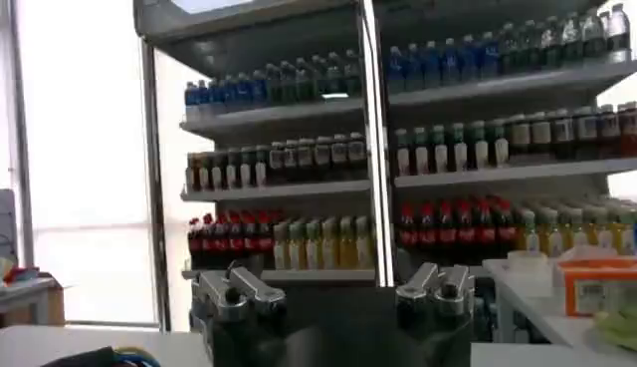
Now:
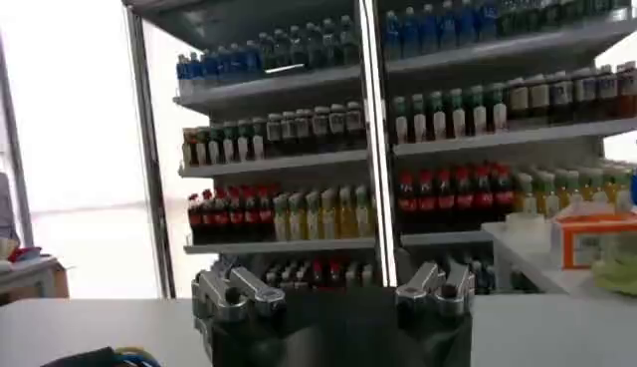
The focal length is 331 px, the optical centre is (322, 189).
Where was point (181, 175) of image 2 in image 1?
[183, 198]
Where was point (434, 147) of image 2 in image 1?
[435, 179]
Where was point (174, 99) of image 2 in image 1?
[181, 124]
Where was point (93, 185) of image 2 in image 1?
[96, 205]
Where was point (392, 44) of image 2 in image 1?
[395, 78]
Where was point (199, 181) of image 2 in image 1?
[201, 205]
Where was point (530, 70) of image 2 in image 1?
[532, 107]
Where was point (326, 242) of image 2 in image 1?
[326, 272]
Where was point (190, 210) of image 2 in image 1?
[190, 234]
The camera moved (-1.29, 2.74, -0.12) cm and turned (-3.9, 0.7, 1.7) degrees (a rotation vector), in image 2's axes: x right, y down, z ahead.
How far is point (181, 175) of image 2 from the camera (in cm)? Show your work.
Match in image 1: (183, 198)
Lens distortion: small
With the camera's turn undone = (183, 198) rotated by (3.9, -0.7, -1.7) degrees = (178, 180)
Parallax in y = 180 − 175 = 5 px, too small to triangulate
Depth ≈ 155.5 cm
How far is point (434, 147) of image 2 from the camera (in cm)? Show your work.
Match in image 1: (435, 179)
Lens distortion: small
With the camera's turn undone = (435, 179) rotated by (3.9, -0.7, -1.7) degrees = (430, 153)
Parallax in y = 153 − 147 = 6 px, too small to triangulate
Depth ≈ 127.4 cm
